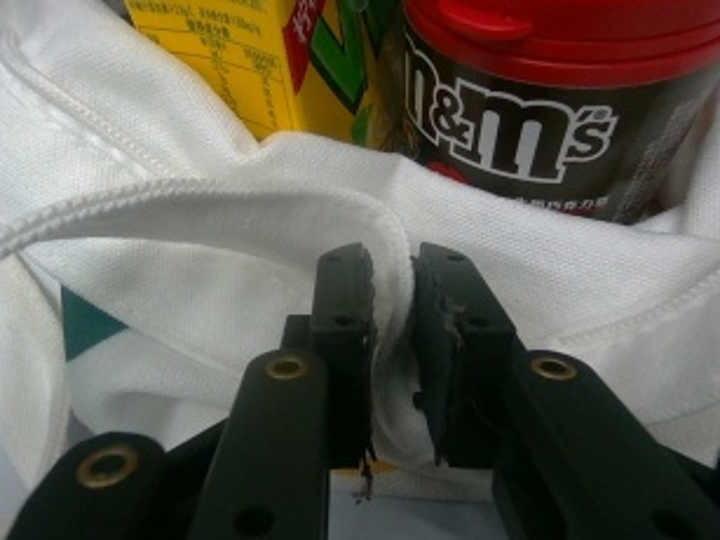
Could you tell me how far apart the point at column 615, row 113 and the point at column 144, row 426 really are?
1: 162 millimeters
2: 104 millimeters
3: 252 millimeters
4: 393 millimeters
2
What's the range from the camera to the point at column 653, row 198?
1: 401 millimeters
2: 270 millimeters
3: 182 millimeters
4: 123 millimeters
4
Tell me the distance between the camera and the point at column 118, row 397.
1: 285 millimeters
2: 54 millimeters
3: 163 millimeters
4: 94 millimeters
4
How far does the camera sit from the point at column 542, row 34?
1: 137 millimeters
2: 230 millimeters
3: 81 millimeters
3
